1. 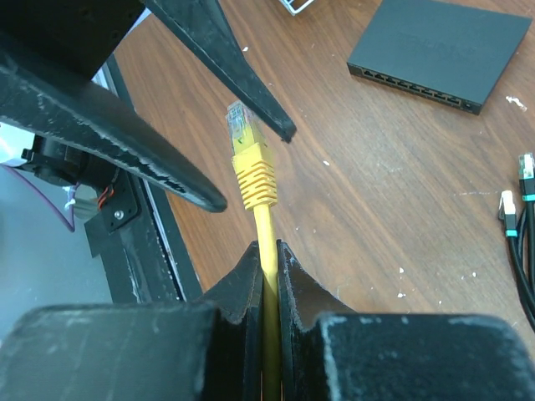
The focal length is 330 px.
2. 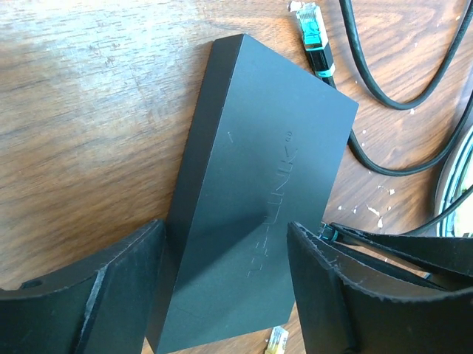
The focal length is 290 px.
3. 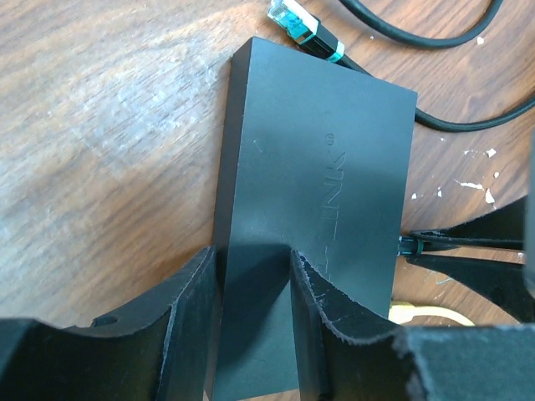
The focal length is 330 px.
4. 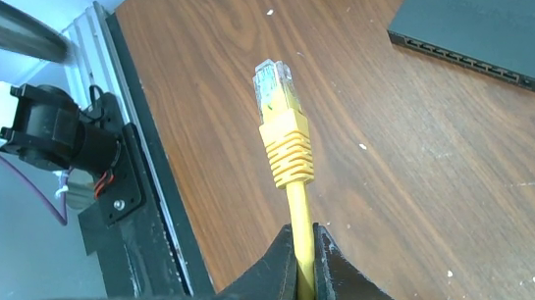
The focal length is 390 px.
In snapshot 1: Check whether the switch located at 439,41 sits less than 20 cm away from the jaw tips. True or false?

false

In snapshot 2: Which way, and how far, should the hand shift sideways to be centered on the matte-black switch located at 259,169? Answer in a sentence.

Measured sideways from the fingers, the position of the matte-black switch located at 259,169 is 1.7 cm to the right.

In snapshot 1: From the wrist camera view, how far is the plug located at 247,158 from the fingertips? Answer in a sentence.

The gap from the gripper tips to the plug located at 247,158 is around 4.7 cm.

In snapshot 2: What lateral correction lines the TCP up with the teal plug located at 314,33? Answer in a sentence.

The lateral move that lines the hand up with the teal plug located at 314,33 is 5.0 cm to the right.

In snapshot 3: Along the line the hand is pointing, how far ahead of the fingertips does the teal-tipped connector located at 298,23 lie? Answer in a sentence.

The forward distance from the fingertips along the gripper's pointing direction to the teal-tipped connector located at 298,23 is 8.8 cm.

